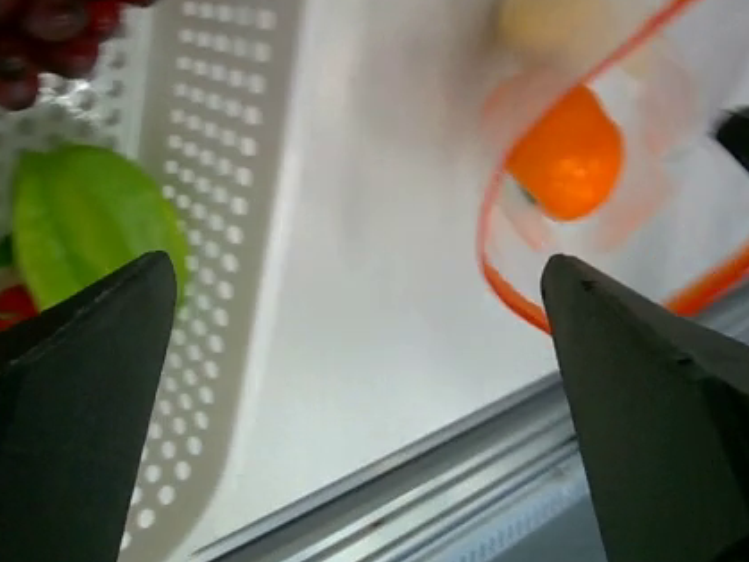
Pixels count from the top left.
[INFO] the round yellow fruit near (x=555, y=13) left/right of gripper: Right
[INFO] the orange fruit near (x=567, y=163) horizontal offset from tool tip: 99mm right
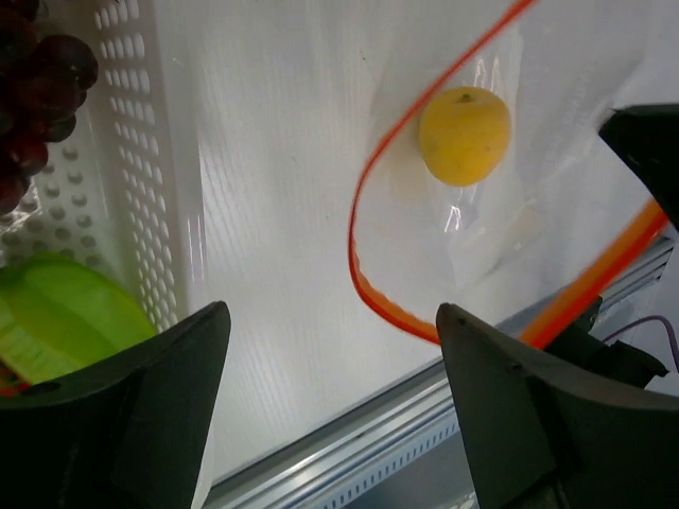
[INFO] the round yellow fruit left/right of gripper: Right
